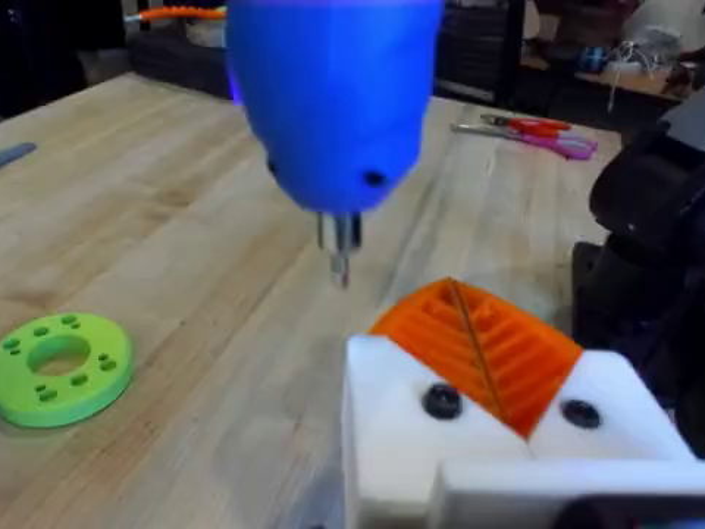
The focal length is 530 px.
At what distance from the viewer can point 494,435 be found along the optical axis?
10.8 centimetres

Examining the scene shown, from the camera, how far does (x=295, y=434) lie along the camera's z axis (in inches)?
13.26

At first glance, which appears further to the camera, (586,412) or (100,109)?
(100,109)

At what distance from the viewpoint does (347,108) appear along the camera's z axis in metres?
0.105

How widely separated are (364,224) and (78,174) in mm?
320

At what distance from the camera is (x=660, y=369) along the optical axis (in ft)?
1.409

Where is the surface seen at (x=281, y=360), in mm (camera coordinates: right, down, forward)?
(-52, 70, 386)

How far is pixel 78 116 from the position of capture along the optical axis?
698 mm

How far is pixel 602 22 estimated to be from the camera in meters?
1.824

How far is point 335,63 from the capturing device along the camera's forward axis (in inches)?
3.98

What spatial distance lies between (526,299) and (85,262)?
0.387m

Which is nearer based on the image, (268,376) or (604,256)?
(268,376)

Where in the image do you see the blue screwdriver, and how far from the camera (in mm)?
[331, 109], 105 mm

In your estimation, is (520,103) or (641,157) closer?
(641,157)

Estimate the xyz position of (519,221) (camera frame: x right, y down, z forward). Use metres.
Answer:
(0.182, -0.047, 0.597)

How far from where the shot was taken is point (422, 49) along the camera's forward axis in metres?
0.107

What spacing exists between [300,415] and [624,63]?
1.823 m

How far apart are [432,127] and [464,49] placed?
996mm
